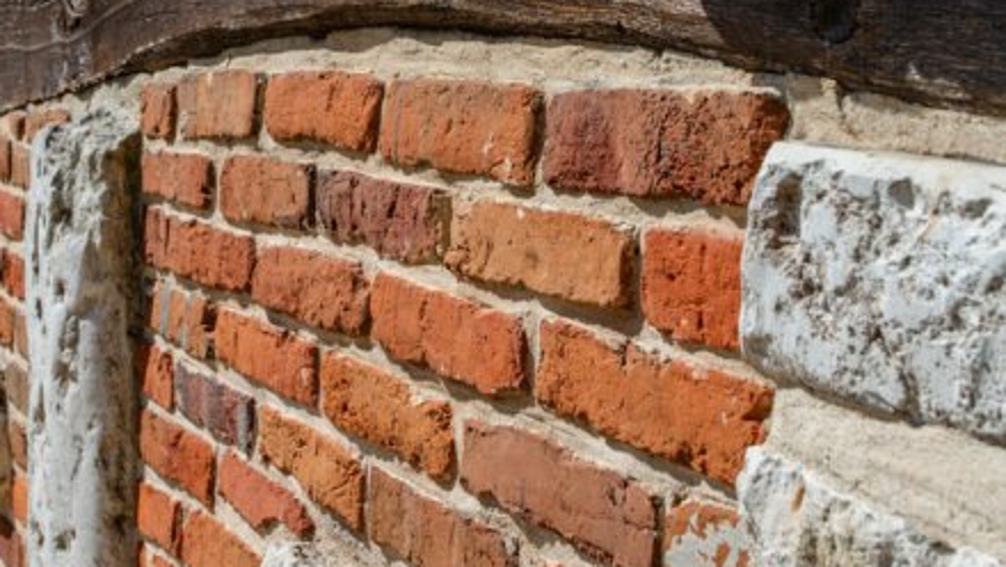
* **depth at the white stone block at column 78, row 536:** 2.59 meters
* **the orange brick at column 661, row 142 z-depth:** 1.85 meters
